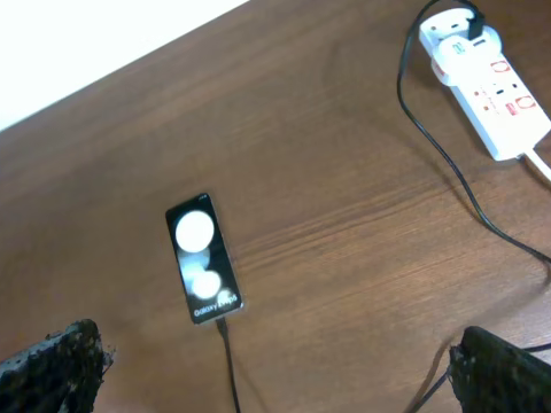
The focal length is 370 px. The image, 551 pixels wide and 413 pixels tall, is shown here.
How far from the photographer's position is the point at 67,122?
64.7 cm

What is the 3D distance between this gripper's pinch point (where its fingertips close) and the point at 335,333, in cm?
35.3

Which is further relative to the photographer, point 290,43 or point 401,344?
point 290,43

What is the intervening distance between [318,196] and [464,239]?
0.177 m

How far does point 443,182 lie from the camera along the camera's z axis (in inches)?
17.22

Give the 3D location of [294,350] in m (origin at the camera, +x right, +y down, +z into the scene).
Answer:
(0.022, 0.167, 0.431)

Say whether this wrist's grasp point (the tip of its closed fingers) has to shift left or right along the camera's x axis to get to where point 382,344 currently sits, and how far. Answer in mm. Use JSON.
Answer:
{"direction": "right", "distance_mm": 116}

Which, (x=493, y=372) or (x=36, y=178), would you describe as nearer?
(x=493, y=372)

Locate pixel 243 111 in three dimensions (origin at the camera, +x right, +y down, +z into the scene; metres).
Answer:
(-0.046, -0.139, 0.549)

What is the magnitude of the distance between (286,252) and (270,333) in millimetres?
98

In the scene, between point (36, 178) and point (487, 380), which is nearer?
point (487, 380)

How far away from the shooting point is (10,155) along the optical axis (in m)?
0.662

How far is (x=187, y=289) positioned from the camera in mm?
487

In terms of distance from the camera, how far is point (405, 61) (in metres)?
0.499

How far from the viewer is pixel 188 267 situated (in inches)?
19.53

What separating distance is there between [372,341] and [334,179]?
7.83 inches

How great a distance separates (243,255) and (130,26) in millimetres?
408

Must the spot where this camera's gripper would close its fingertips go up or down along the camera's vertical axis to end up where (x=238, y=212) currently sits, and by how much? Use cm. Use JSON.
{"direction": "up", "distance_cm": 2.6}

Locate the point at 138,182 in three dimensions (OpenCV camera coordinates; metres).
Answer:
(-0.207, -0.035, 0.565)

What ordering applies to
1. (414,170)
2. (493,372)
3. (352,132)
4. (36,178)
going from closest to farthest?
(493,372), (414,170), (352,132), (36,178)

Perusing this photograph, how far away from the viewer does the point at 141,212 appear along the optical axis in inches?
21.56

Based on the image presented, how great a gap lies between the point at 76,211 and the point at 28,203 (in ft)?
0.342

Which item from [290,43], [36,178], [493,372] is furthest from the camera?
[36,178]

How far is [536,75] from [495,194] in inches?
6.44

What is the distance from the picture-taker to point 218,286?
0.476m

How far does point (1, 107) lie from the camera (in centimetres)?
64.3

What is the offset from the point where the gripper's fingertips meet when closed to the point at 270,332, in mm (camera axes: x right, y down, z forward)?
(-8, 115, 350)
